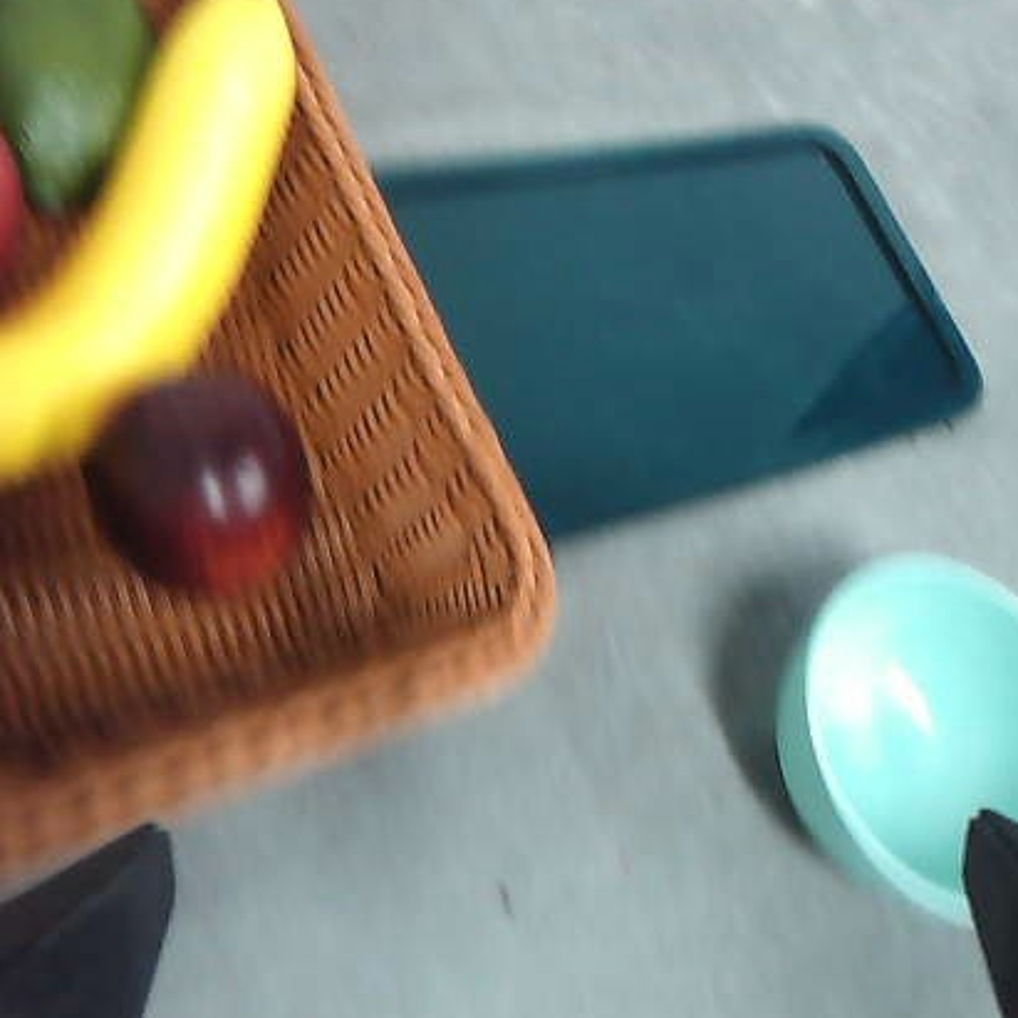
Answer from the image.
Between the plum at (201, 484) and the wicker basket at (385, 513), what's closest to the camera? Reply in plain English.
Of the plum at (201, 484) and the wicker basket at (385, 513), the camera is closer to the plum.

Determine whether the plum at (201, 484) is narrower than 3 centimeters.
No.

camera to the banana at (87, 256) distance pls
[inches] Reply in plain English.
In this image, the depth of the banana at (87, 256) is roughly 13.2 inches.

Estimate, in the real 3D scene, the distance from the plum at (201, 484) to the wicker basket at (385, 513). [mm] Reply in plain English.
In the real scene, the plum at (201, 484) and the wicker basket at (385, 513) are separated by 77 millimeters, point to point.

